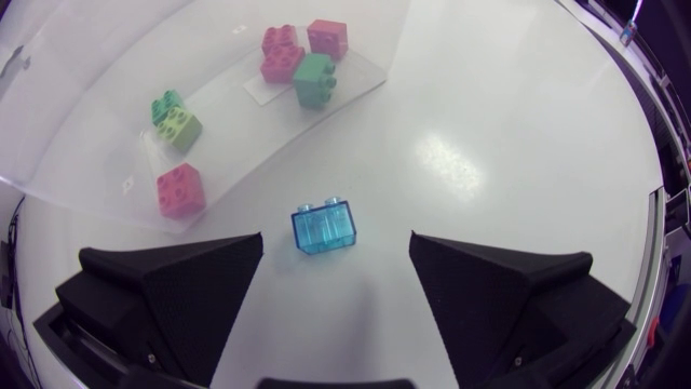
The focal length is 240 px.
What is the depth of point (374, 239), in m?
0.150
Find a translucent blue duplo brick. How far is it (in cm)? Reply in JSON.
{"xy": [326, 227], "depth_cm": 12.5}
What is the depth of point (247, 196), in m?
0.168
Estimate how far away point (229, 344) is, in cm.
12.5
